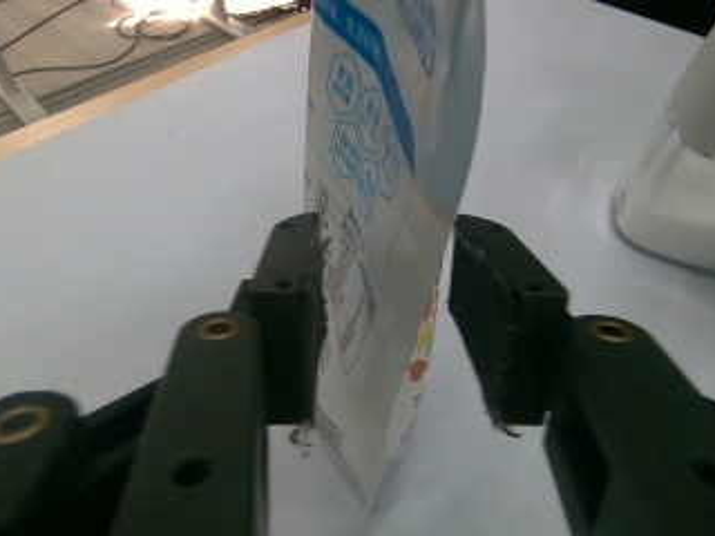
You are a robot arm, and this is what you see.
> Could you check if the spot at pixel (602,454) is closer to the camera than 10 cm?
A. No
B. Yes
B
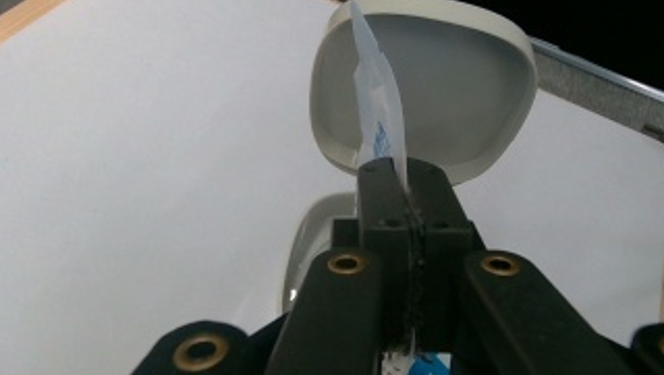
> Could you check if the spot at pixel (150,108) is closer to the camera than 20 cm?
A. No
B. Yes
A
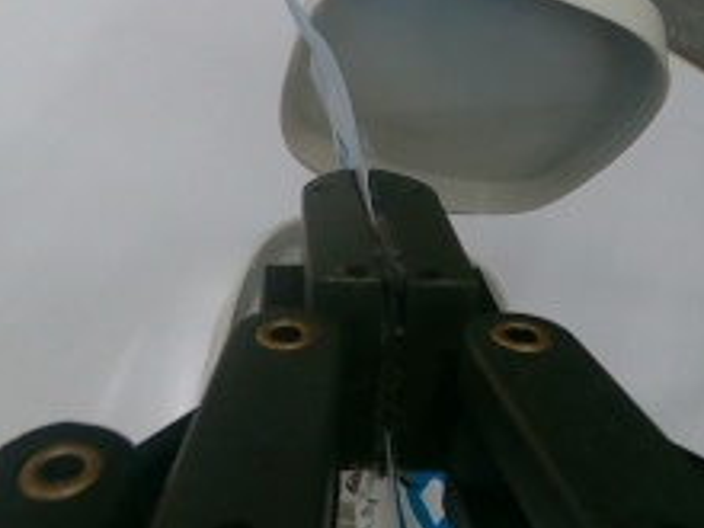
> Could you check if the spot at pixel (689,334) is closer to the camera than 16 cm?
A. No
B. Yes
A
